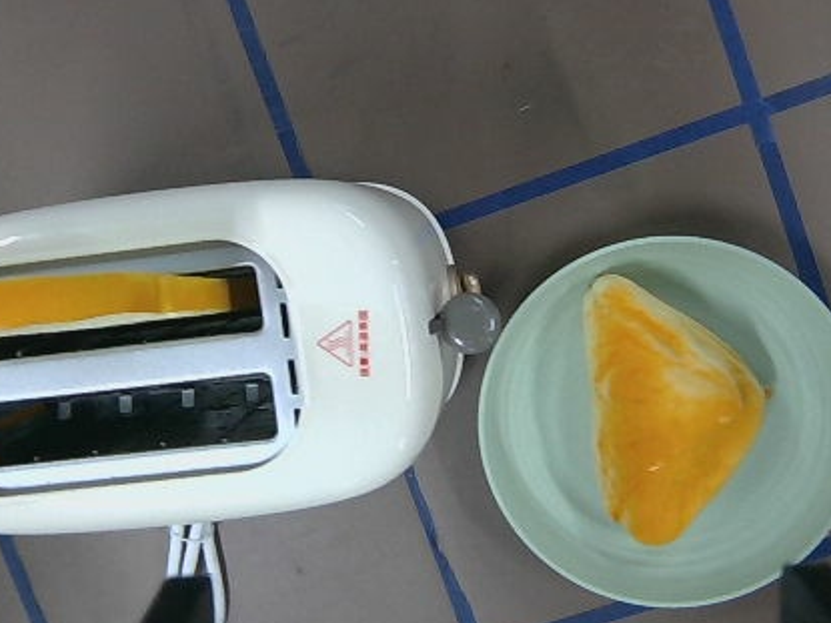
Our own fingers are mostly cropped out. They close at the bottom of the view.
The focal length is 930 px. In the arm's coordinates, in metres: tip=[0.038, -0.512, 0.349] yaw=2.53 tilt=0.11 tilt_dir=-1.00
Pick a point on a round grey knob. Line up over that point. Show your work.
Round grey knob: at (469, 323)
Spot straight below the gripper: (510, 330)
Error right in the picture: about -0.015 m
Error up in the picture: about 0.020 m
Picture right, in the arm's axes = (cos(yaw), sin(yaw)) = (cos(2.53), sin(2.53)) = (-0.819, 0.574)
Picture up, in the arm's axes = (-sin(yaw), cos(yaw)) = (-0.574, -0.819)
Move = error right * picture right + error up * picture up = -0.015 * (-0.819, 0.574) + 0.020 * (-0.574, -0.819) = (0.001, -0.025) m
New position = tip + move = (0.038, -0.512) + (0.001, -0.025) = (0.039, -0.537) m
Length of the move = sqrt(0.001^2 + (-0.025)^2) = 0.025 m
Lined up already (within 0.02 m)? 0.025 >= 0.02, so no
